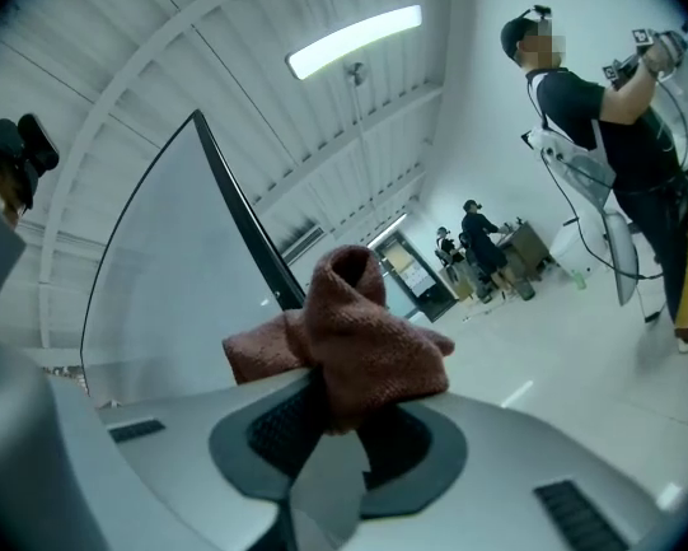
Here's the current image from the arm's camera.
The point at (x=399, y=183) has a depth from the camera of 3.42 m.
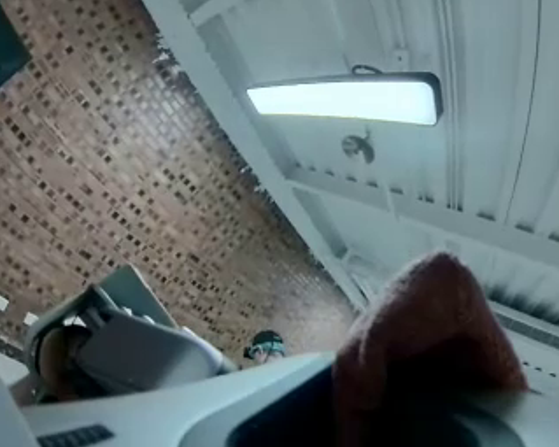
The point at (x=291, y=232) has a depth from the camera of 2.99 m.
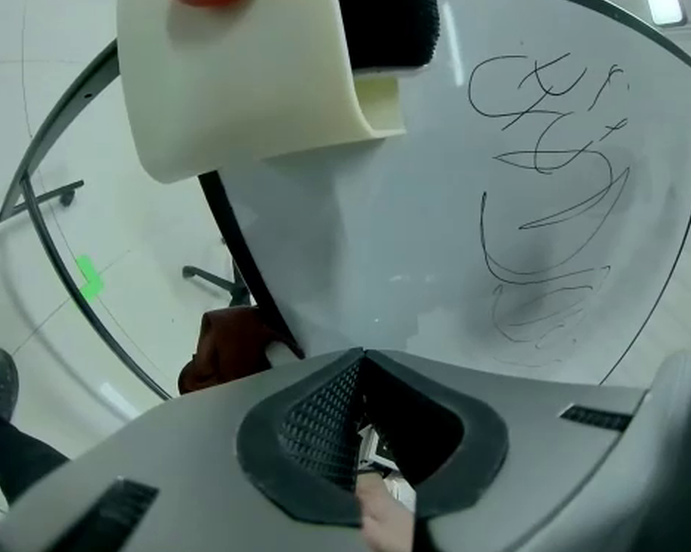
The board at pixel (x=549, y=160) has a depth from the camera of 0.13 m.
